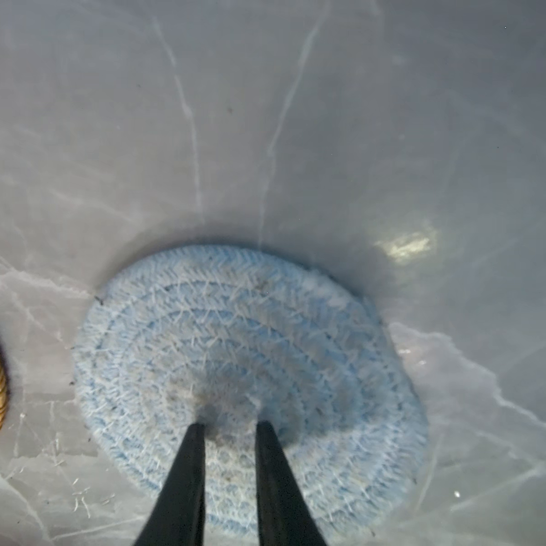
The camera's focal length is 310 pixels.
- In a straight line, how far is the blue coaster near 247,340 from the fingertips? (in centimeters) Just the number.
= 3.1
